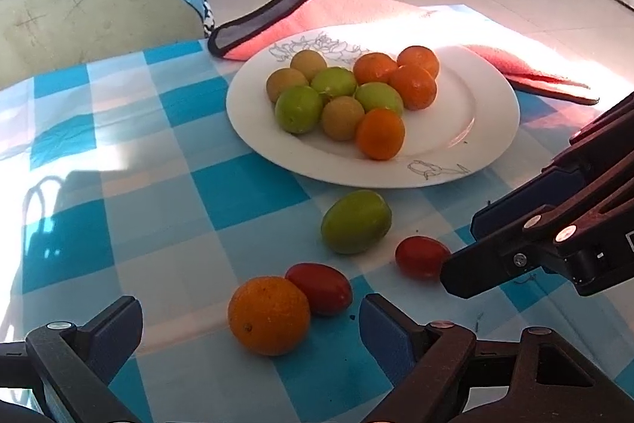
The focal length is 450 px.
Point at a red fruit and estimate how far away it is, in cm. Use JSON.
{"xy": [320, 287], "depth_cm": 18.7}
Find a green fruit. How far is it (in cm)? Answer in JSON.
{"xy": [354, 221], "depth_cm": 20.5}
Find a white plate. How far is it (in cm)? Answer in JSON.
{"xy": [485, 94], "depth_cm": 28.3}
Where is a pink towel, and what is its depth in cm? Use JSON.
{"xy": [401, 15], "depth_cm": 36.9}
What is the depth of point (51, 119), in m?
0.351
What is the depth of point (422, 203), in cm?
23.3
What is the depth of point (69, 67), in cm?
40.0
